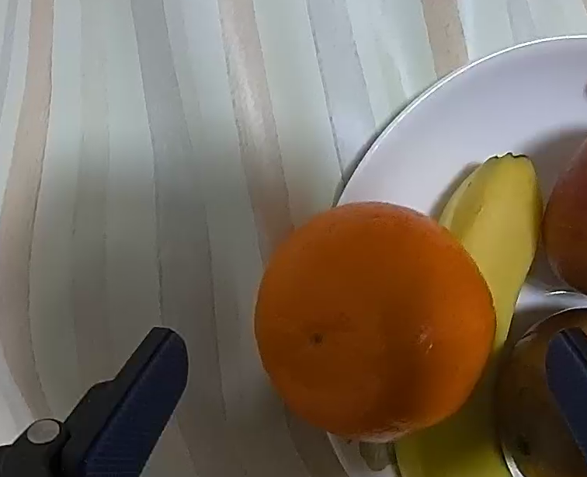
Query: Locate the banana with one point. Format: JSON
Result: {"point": [498, 214]}
